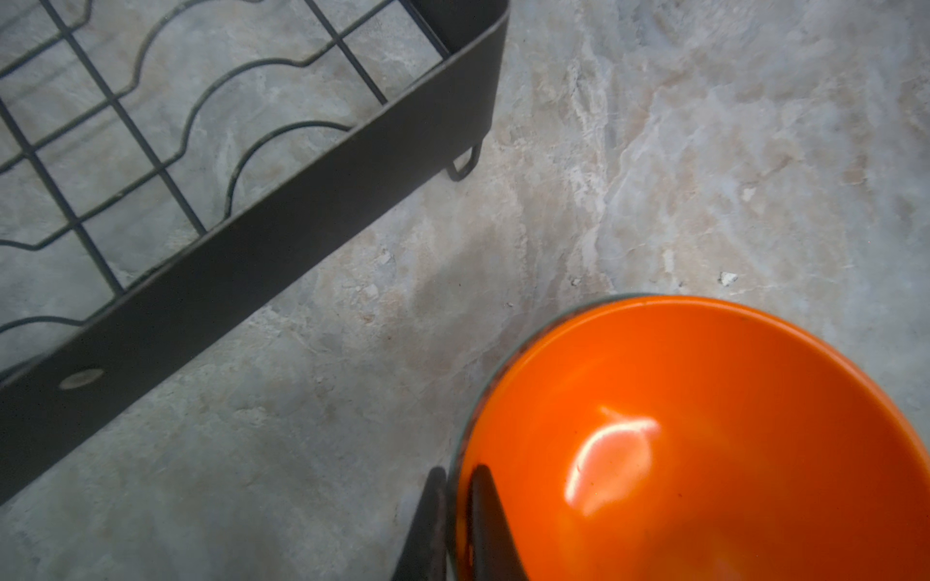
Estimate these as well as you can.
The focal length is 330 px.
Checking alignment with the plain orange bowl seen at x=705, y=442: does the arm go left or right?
right
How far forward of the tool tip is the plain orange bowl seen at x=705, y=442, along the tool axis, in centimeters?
1.3
